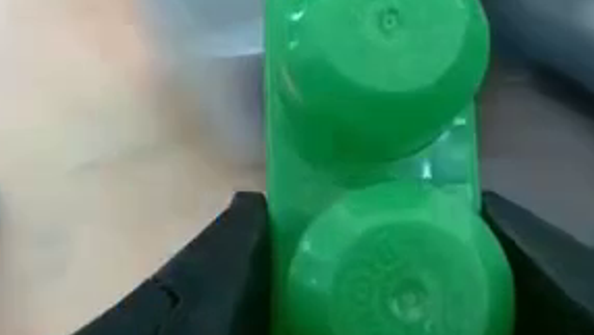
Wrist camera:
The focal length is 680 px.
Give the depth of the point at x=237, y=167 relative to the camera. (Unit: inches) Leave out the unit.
13.9
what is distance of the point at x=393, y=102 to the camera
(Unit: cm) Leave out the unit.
8.0
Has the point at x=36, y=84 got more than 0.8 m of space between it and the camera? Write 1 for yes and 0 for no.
0
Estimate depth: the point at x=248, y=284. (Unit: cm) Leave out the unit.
7.7
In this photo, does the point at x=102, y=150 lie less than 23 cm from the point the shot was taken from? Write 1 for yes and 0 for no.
0
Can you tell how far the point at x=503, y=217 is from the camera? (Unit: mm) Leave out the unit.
94
